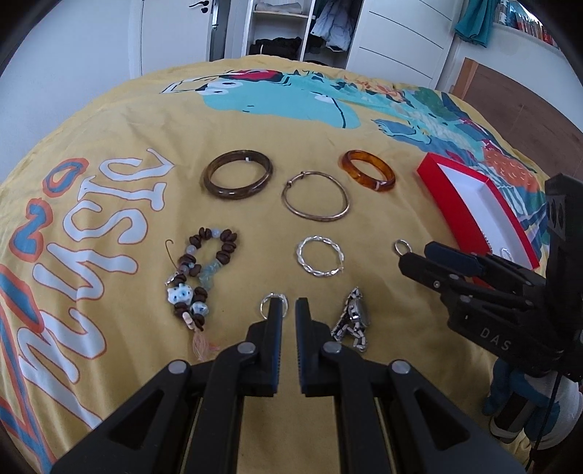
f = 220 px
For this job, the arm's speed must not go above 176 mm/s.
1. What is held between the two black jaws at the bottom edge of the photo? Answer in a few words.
Nothing
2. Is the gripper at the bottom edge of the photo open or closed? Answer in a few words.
It is open
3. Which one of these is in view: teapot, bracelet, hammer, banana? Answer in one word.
Bracelet
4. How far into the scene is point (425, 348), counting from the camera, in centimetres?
roughly 13.5 centimetres
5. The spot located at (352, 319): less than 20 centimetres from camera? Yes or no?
yes
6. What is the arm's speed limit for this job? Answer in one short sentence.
The arm's speed limit is 176 mm/s.
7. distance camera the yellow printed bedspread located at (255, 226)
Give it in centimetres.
roughly 18.5 centimetres
